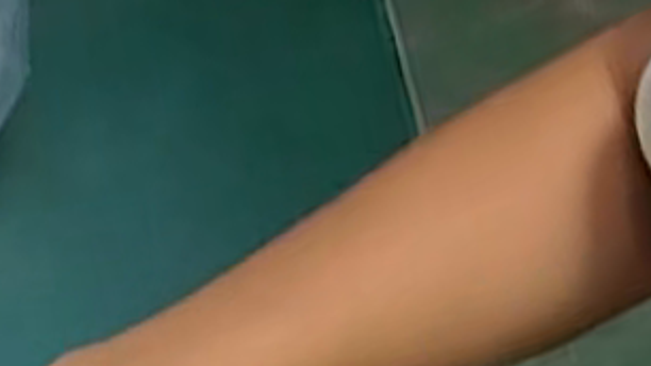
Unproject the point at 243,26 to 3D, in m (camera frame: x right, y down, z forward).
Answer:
(-0.033, -0.061, 0.588)

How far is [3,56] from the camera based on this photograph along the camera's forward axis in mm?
440

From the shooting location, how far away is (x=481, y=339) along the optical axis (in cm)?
41.6

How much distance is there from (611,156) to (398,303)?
0.243ft

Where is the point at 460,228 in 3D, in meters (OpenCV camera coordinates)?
(0.036, 0.013, 0.407)

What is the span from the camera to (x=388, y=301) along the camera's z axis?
0.398m

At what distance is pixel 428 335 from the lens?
1.336 feet

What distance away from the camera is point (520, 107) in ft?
1.423

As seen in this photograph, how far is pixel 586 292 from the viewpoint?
427 millimetres

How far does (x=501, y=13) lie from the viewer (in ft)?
5.377

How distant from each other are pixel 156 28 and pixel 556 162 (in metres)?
0.202

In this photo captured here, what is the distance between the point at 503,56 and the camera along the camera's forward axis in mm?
1641

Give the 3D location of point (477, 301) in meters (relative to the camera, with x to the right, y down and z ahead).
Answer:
(0.041, 0.032, 0.410)

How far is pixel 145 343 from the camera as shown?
1.254ft
